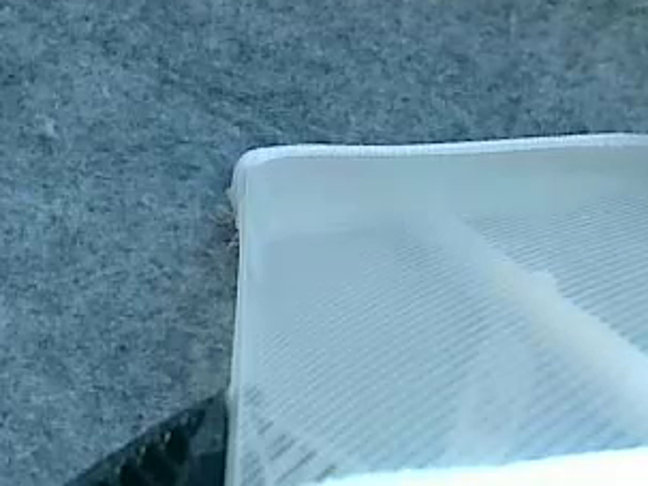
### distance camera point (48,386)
10.1 in

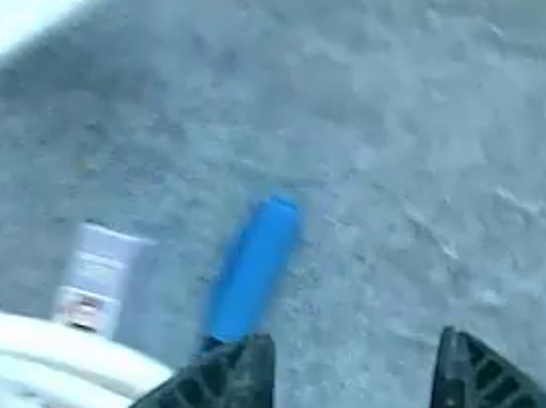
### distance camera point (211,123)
10.0 in

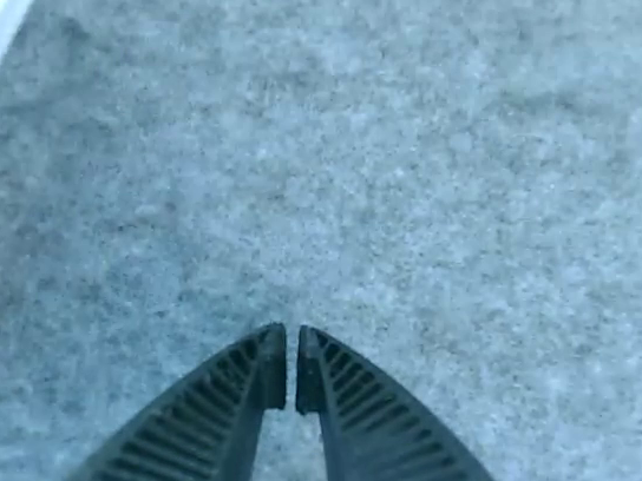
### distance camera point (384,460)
3.4 in

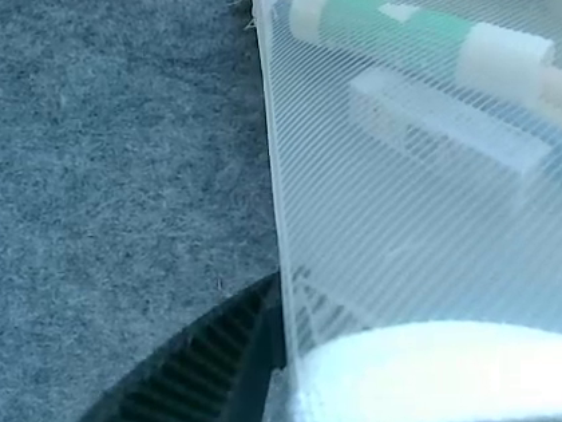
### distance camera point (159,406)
3.5 in

